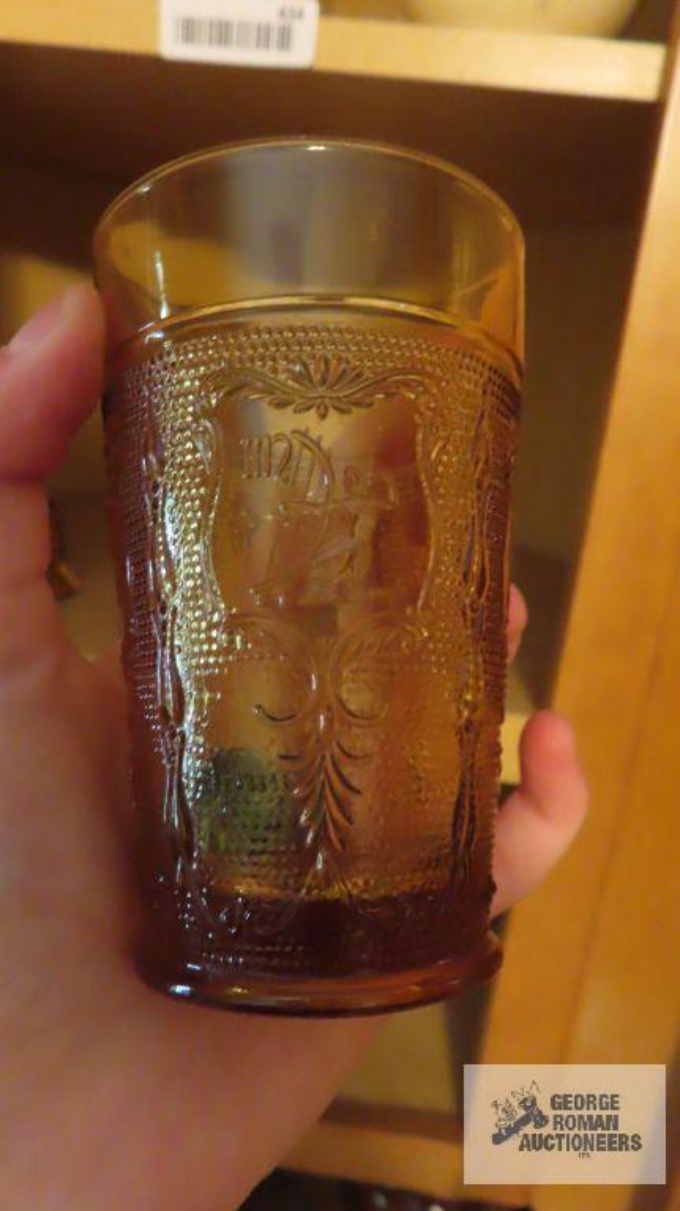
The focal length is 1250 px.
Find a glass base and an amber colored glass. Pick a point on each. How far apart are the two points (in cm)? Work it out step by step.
Glass base: at (332, 989), depth ≈ 18.3 cm
Amber colored glass: at (316, 568), depth ≈ 18.4 cm
Offset in the image plane ≈ 6.2 cm
Depth offset = 18.4 - 18.3 = 0.1 cm
Straight-line distance = √(offset in the image plane² + depth offset²) = √(6.2² + 0.1²) = 6.2 cm
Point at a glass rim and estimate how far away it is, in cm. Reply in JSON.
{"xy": [308, 144], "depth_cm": 18.6}
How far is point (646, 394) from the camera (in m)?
0.252
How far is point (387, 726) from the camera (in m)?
0.186
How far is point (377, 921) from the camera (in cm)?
18.6
